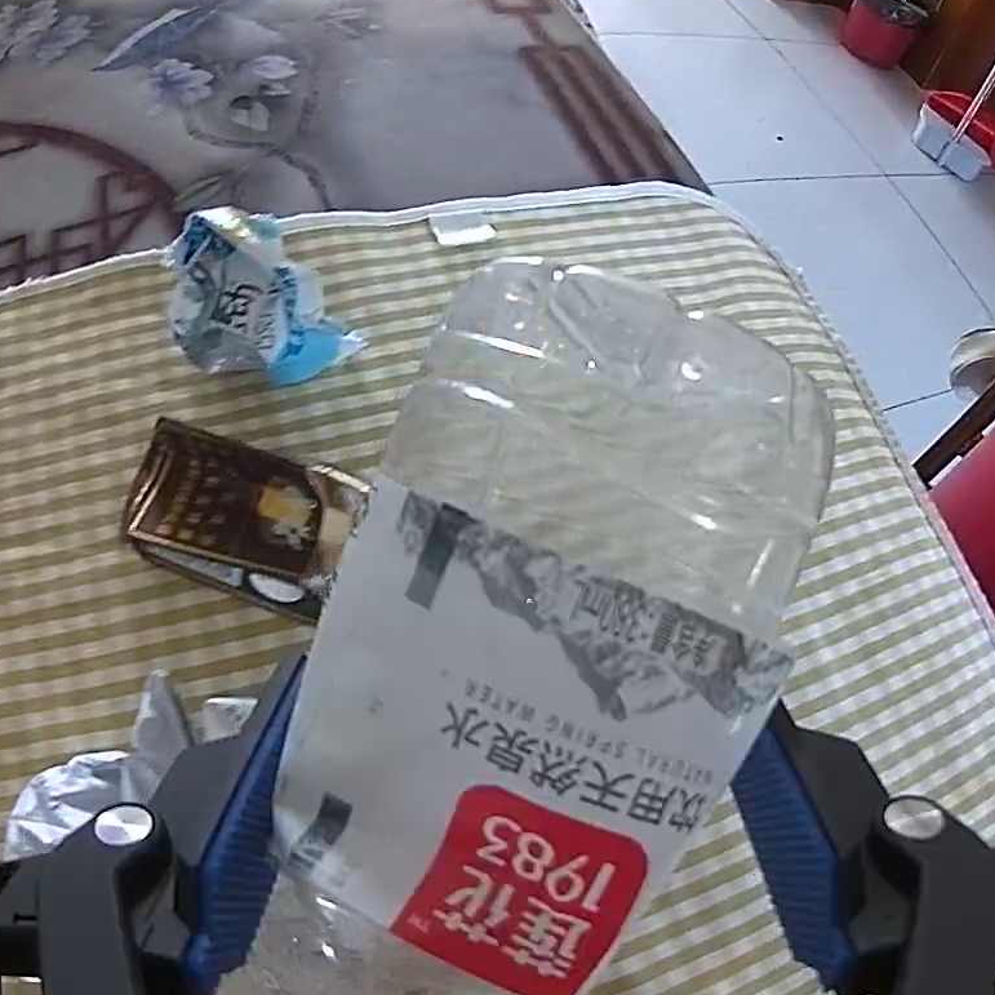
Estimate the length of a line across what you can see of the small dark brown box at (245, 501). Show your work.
Real span ≈ 4.7 cm
Opposite edges: (211, 587), (266, 450)
Apparent span = √((266 - 211)² + (587 - 450)²) = 148 px
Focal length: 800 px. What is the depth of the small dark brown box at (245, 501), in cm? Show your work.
Distance from the camera = focal length · real span / apparent span = 800 · 4.7 / 148 = 25.4 cm
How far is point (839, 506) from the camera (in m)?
0.29
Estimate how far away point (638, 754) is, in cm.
8.1
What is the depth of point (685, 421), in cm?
8.8
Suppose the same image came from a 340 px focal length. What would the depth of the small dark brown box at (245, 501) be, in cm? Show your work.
Distance from the camera = focal length · real span / apparent span = 340 · 4.7 / 148 = 10.8 cm
